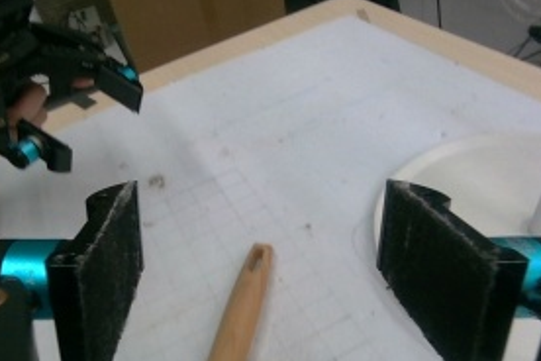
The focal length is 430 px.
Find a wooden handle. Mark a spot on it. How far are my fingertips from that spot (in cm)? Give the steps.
Where the fingertips would meet: pixel (251, 220), depth: about 11.2 cm
Wooden handle: pixel (242, 312), depth: about 27.1 cm
Ahead = object depth - fingertip depth = 27.1 - 11.2 = 15.9 cm
Right of the fingertips: about 0.6 cm
Down from the fingertips: about 6.8 cm
Distance = sqrt(ahead^2 + right^2 + down^2) = sqrt(15.9^2 + 0.6^2 + 6.8^2) = 17.3 cm
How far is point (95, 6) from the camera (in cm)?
226.5
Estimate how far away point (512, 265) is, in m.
0.065
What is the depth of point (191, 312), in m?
0.299
